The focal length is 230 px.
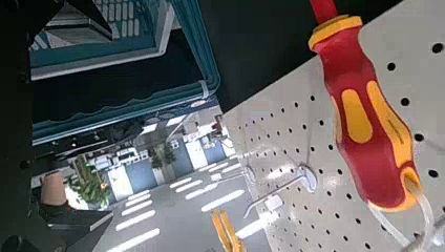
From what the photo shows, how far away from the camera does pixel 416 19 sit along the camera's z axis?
153 millimetres

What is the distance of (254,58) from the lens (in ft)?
1.178

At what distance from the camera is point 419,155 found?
0.176 metres

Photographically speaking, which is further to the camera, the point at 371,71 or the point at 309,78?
the point at 309,78

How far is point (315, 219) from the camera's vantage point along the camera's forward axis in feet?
1.037

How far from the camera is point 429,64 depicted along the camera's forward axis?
15.4cm

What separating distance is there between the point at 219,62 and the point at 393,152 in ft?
1.344

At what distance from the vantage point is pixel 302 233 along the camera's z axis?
0.357 m

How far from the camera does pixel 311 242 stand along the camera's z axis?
0.340 meters

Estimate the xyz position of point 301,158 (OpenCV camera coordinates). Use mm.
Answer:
(103, 39, 300)

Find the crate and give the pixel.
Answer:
[195,47]

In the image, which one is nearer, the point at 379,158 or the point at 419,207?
the point at 379,158

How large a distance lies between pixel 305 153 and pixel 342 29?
208 mm

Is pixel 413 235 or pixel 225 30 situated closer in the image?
pixel 413 235

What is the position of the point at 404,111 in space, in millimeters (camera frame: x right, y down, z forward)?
(140, -13, 175)

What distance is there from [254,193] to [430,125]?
0.350 m

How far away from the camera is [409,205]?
10.8cm

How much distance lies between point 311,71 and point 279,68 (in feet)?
0.257
